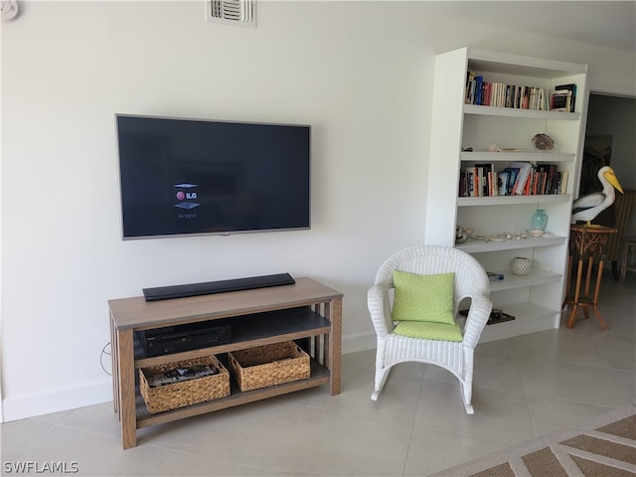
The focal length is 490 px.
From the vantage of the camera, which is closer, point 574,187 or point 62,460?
point 62,460

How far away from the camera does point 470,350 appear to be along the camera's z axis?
2.61m

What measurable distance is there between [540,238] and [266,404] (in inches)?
98.3

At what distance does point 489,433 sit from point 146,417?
5.52 ft

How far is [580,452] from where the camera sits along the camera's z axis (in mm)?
2275

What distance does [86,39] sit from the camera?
2.38m

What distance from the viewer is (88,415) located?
8.35ft

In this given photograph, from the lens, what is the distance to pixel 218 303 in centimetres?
249

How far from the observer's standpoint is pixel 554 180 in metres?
3.80

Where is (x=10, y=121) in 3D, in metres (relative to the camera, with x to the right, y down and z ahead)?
(-1.44, -0.55, 2.28)

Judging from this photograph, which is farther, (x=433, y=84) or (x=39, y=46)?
(x=433, y=84)

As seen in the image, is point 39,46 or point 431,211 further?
point 431,211

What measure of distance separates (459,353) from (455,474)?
679 millimetres

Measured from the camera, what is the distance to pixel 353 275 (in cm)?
334

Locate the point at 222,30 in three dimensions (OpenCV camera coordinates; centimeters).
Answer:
(-53, -115, 268)

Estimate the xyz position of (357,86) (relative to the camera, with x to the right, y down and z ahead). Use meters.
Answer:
(0.25, -0.98, 3.13)

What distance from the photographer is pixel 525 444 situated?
2336mm

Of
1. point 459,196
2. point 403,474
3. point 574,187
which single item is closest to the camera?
point 403,474

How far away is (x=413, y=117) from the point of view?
3373 millimetres

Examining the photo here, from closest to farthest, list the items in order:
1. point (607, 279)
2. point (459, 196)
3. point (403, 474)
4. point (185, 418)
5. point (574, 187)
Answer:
point (403, 474), point (185, 418), point (459, 196), point (574, 187), point (607, 279)

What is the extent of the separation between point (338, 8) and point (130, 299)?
2.09 m

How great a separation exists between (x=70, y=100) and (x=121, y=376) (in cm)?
135

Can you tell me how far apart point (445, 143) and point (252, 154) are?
1411mm
